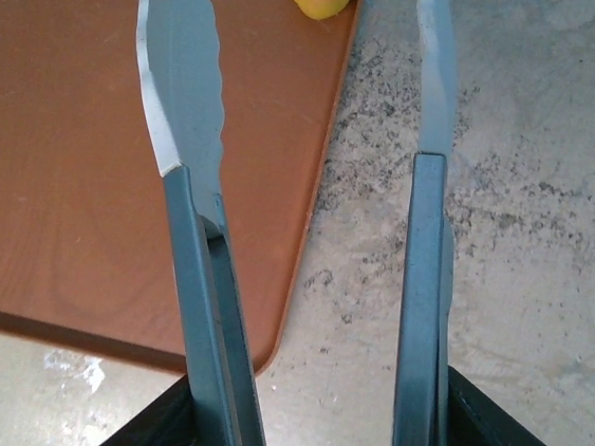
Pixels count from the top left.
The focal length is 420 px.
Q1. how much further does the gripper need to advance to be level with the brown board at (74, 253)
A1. 16.7 centimetres

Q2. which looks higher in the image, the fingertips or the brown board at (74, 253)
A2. The brown board at (74, 253)

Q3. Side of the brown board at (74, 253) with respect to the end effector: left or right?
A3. Left

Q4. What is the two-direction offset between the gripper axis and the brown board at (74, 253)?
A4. Left 16.3 centimetres, down 5.7 centimetres

